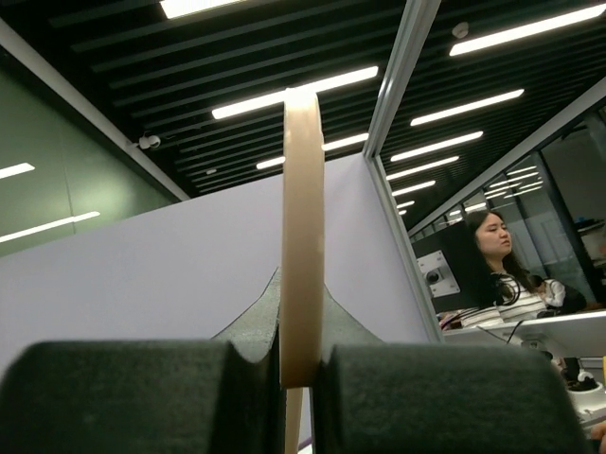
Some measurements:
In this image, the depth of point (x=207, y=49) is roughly 2091 mm.
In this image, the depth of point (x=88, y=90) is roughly 1979 mm.
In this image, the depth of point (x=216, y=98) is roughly 2414 mm.
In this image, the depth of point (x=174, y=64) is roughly 2068 mm.
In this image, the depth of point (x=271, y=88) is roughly 2481 mm.
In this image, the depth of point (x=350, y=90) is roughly 2767 mm.
